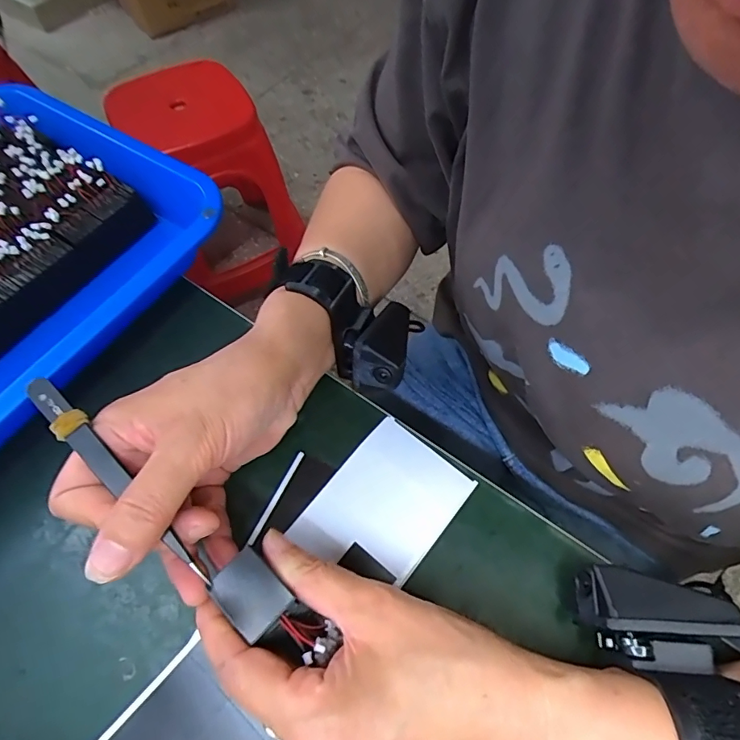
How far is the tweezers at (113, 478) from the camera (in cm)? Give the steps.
Edges: (27, 394), (212, 579)
True span across the view ≈ 11.5 cm
Apparent span = √((212 - 27)² + (579 - 394)²) = 262 px
Focal length ≈ 470 px
Depth = focal length × true span / apparent span = 470 × 11.5 / 262 = 20.6 cm
